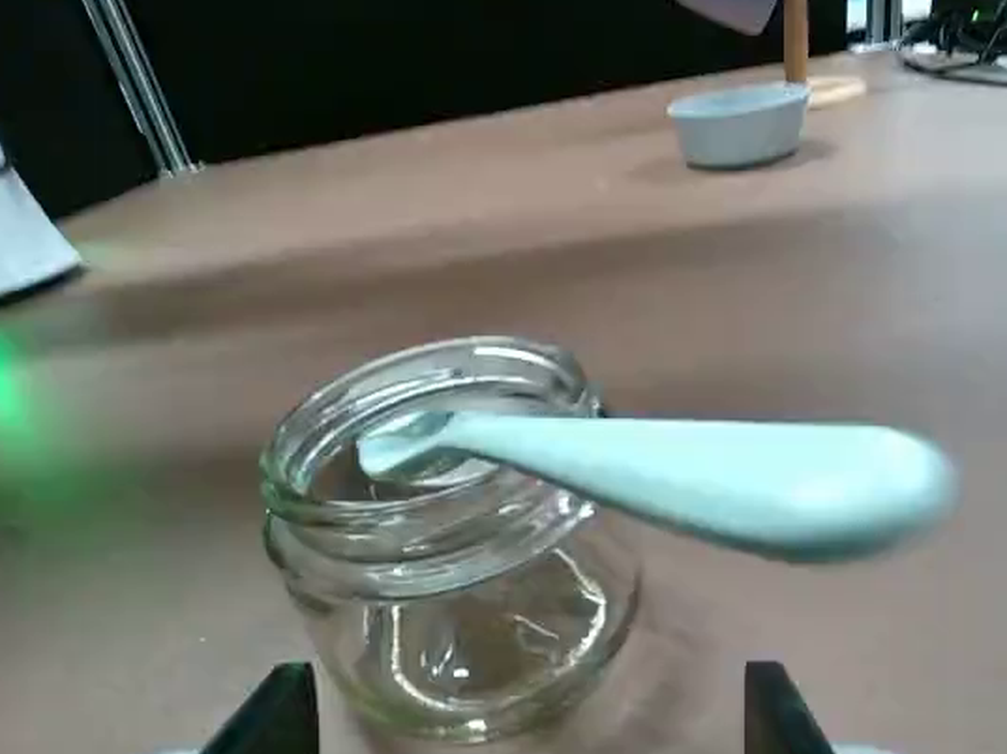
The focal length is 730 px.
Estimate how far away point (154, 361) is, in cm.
42.8
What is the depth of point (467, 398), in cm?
19.8
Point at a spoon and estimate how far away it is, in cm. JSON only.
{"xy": [788, 490], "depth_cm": 7.6}
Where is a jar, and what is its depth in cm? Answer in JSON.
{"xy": [454, 625], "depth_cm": 17.9}
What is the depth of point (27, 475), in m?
0.326
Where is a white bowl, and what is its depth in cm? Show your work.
Pixel: (751, 124)
Endpoints: (679, 137), (803, 117)
Size in the image = √((803 - 679)² + (137 - 117)²) = 126 px
True size ≈ 10.1 cm
Distance = focal length × true size / size in the image = 730 × 10.1 / 126 = 58.5 cm
